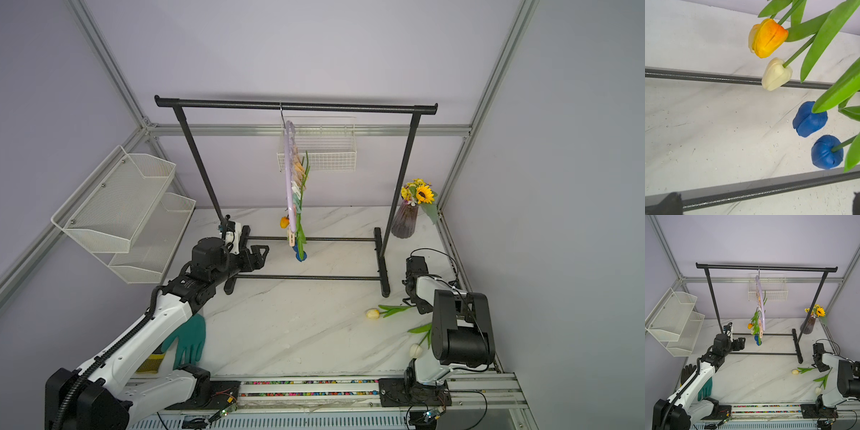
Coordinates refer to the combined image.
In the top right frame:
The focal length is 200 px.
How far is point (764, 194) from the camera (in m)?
0.302
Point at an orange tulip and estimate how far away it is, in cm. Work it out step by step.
Pixel: (768, 38)
Edges: (754, 53), (776, 23)
Span in pixels = sqrt((776 - 754)^2 + (53 - 23)^2) = 37 px
True span ≈ 3.9 cm
Distance from the camera = focal length * true span / span in pixels = 200 * 3.9 / 37 = 21.1 cm
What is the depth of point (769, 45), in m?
0.220
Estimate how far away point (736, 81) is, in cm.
38.4
